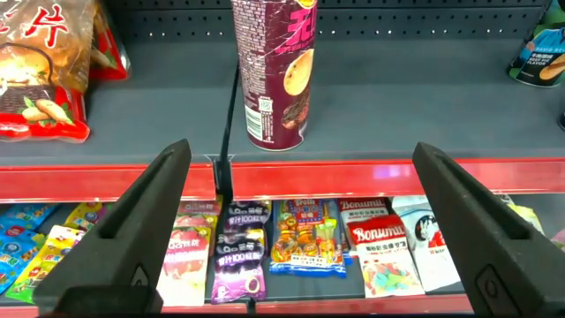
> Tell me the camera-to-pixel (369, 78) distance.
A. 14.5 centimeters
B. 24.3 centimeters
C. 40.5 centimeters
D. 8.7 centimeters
C
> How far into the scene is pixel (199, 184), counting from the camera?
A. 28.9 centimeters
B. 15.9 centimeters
A
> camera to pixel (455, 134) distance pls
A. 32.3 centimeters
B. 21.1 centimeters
A
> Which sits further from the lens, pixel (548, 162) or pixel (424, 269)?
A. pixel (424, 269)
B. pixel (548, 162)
A
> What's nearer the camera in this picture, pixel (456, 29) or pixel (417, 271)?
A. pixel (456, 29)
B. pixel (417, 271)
A
